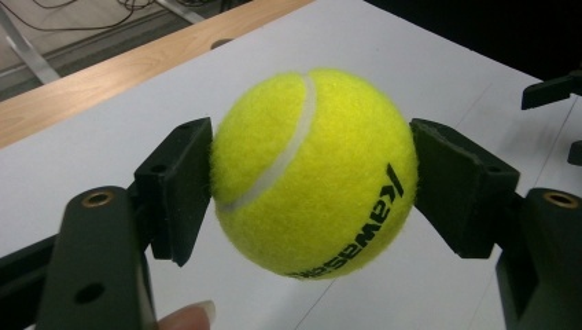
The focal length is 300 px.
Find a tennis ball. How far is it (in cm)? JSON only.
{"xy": [313, 161], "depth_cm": 7.7}
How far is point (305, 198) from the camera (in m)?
0.079
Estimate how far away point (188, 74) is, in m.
0.362
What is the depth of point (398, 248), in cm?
24.5
